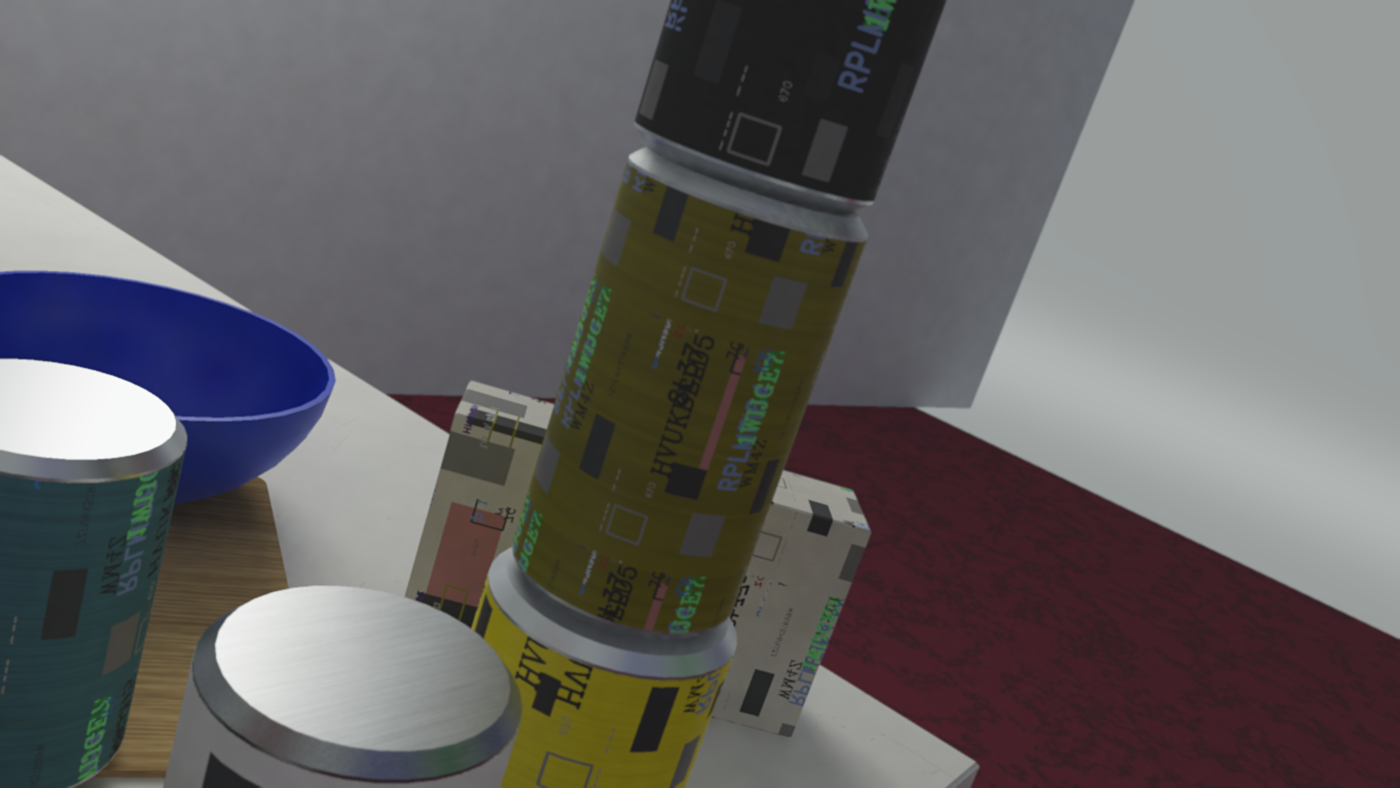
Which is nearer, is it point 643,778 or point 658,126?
point 658,126

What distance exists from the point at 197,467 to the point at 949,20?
4.057m

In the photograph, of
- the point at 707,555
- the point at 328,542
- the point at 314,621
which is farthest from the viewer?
the point at 328,542

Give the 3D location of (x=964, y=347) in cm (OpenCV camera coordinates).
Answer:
(108.9, -19.1, 512.1)

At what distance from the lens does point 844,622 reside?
9.455ft

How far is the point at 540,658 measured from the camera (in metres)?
0.325

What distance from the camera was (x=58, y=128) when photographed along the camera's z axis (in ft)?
8.298

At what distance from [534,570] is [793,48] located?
151 millimetres

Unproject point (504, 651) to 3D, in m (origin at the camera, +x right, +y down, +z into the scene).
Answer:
(-0.052, 0.069, 0.332)

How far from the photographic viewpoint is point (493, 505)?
48.9 cm

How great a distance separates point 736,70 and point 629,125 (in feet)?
10.752

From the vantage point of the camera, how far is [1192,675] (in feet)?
10.686

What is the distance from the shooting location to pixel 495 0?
10.020 ft

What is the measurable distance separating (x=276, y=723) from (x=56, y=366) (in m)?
0.177

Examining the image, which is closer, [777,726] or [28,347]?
[777,726]

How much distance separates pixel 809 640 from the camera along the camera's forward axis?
20.21 inches

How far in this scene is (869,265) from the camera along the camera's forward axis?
4474 mm
